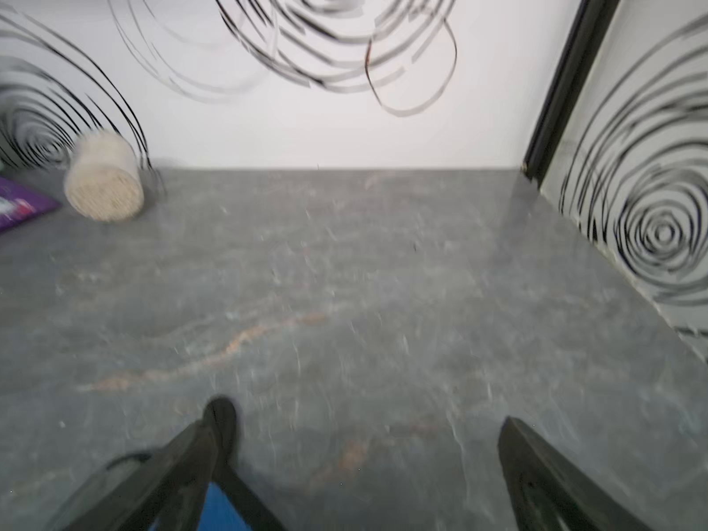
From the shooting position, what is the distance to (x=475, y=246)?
31.2 centimetres

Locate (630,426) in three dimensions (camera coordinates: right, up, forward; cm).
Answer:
(17.0, -9.2, 18.1)

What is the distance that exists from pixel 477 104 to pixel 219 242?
396 mm

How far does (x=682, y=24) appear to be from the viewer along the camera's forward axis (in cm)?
27.9

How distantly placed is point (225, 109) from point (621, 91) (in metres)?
0.51

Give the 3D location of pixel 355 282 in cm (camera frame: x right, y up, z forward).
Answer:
(0.1, -1.4, 27.1)

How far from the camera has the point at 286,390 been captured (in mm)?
197

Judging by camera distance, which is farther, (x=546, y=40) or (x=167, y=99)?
(x=167, y=99)

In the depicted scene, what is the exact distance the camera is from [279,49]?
1.295 feet

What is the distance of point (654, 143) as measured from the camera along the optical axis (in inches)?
11.95

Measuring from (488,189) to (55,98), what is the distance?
0.62 metres

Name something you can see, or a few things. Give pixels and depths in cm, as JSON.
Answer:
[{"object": "crumpled blue cloth", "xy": [217, 511], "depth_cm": 14.4}]

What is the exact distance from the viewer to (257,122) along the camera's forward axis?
17.57 inches

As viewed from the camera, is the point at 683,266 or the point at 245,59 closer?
the point at 683,266

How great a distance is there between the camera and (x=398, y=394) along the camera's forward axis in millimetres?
195

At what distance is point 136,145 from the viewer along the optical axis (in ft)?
1.53

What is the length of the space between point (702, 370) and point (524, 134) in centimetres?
35.9

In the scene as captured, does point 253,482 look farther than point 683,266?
No
